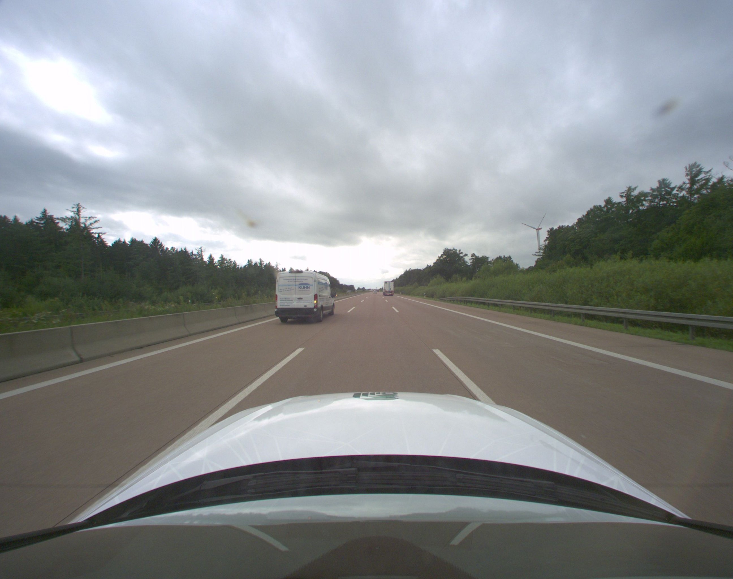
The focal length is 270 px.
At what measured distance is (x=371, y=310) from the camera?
20.9 metres

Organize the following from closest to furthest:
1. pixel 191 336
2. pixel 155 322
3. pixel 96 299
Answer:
pixel 155 322 → pixel 191 336 → pixel 96 299

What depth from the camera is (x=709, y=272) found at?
35.5 feet

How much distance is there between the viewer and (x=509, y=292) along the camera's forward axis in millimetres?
24445

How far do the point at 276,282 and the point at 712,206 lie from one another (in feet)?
246

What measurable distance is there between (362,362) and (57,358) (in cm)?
637

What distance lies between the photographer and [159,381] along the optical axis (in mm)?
4762

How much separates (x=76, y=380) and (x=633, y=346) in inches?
478

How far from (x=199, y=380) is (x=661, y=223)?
106 meters

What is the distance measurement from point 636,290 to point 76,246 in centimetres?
10440

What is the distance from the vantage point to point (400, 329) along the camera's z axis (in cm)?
1073

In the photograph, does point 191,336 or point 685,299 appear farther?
point 685,299

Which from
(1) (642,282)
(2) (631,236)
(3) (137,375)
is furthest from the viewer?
(2) (631,236)

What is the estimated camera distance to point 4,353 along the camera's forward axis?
4.96 metres

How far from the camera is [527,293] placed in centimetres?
2192

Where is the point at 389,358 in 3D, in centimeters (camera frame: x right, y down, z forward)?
(41, 157, 617)

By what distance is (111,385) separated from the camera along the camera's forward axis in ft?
15.2

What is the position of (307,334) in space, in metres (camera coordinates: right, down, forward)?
(-2.27, 1.63, 9.74)

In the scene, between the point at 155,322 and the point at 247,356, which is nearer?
the point at 247,356

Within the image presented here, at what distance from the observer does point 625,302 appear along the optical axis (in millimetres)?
13204

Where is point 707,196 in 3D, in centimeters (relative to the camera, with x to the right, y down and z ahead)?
(5938, -1598, 4843)

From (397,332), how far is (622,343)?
636cm

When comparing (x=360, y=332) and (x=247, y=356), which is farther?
(x=360, y=332)
